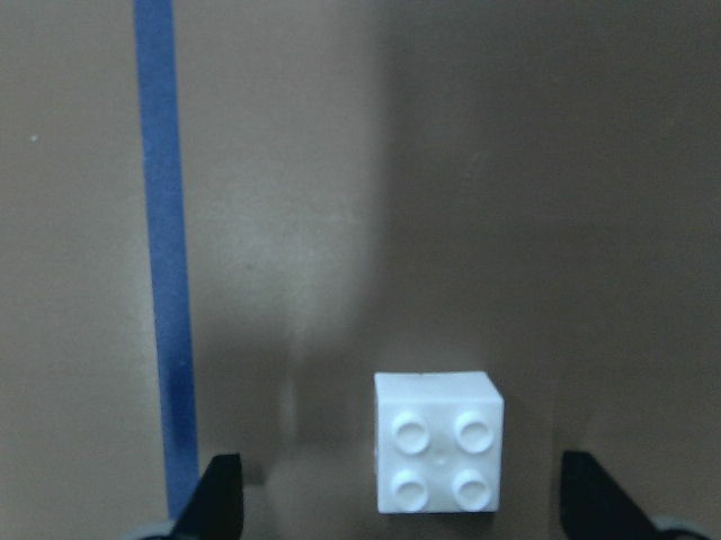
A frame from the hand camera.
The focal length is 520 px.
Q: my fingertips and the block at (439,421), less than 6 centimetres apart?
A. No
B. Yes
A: B.
